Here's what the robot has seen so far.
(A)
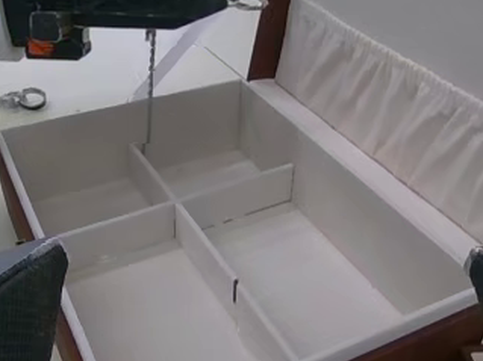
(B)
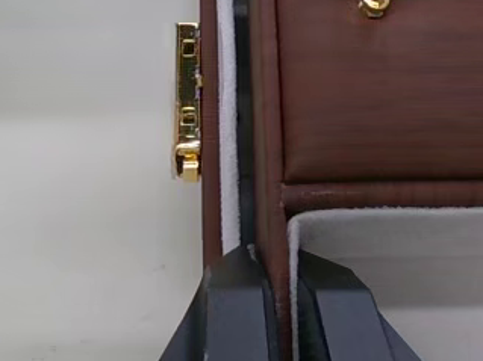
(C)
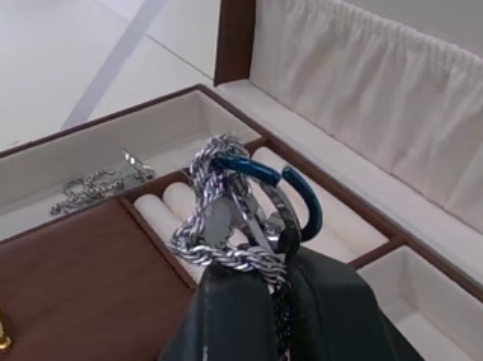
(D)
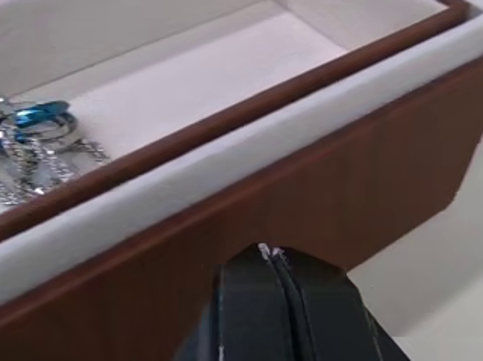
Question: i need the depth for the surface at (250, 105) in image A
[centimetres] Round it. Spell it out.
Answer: thirty-nine centimetres

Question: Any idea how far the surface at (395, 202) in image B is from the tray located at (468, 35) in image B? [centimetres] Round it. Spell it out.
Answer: three centimetres

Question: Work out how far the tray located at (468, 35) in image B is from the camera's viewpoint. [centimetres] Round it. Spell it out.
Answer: ten centimetres

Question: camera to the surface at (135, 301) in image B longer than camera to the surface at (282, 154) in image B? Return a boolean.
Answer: true

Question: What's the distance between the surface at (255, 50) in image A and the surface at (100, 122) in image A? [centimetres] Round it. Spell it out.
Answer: eleven centimetres

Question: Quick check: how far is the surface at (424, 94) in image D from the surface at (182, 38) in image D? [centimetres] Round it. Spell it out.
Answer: seven centimetres

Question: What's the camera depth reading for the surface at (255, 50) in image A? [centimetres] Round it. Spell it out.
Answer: thirty-nine centimetres

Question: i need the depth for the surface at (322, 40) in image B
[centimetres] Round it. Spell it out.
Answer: ten centimetres

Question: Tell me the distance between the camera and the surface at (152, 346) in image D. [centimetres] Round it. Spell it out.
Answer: eleven centimetres

